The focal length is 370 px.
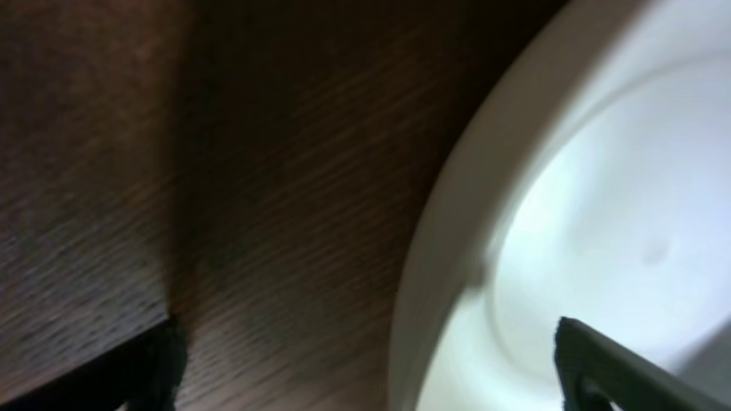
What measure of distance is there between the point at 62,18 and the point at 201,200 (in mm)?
40

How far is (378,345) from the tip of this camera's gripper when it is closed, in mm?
20

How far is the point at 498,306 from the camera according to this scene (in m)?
0.112

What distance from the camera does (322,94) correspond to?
7.9 centimetres

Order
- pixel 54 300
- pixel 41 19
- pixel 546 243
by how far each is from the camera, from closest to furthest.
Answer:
1. pixel 41 19
2. pixel 54 300
3. pixel 546 243

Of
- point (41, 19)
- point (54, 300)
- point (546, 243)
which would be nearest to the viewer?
point (41, 19)

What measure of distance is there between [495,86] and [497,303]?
6.3 cm

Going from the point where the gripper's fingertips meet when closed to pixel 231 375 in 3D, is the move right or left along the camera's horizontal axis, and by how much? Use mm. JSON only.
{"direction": "left", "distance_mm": 37}

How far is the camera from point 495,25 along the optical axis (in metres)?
0.081

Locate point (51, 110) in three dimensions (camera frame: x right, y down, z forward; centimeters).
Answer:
(-5.9, -1.8, 7.0)

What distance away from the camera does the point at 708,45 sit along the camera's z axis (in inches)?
3.50

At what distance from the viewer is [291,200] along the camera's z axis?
87 millimetres

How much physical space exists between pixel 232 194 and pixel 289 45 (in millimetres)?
35

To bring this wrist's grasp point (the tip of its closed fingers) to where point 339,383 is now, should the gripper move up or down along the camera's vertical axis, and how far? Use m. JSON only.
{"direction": "down", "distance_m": 0.021}

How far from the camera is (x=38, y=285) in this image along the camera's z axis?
0.083 metres

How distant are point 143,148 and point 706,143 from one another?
5.67 inches

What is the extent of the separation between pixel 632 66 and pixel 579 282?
6.4cm

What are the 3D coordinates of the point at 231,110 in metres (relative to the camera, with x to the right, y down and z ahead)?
(-0.027, -0.019, 0.077)

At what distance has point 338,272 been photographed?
0.098 meters

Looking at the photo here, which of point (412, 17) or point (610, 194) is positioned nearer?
point (412, 17)

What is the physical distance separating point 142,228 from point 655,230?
0.143 meters

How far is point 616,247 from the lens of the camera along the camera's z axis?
112 millimetres

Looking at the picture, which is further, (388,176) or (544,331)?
(544,331)

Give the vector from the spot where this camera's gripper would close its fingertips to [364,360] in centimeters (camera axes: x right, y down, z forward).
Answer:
(0.1, 1.3, 1.9)

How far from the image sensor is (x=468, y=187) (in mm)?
89

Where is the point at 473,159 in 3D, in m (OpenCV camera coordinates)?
(0.027, -0.011, 0.088)

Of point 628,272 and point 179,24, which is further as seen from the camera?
point 628,272
